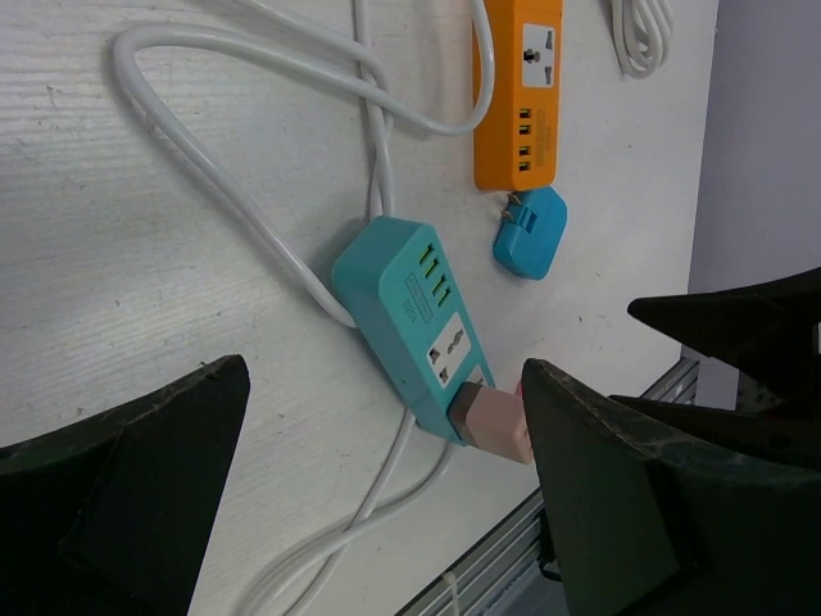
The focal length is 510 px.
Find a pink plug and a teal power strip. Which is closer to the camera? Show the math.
Pink plug: pixel (485, 413), depth ≈ 28.7 cm
Teal power strip: pixel (394, 282), depth ≈ 23.6 cm
Compare the depths: 23.6 < 28.7
Closer to the camera: teal power strip
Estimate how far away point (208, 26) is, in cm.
20.3
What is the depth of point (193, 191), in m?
0.213
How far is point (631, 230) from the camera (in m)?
0.506
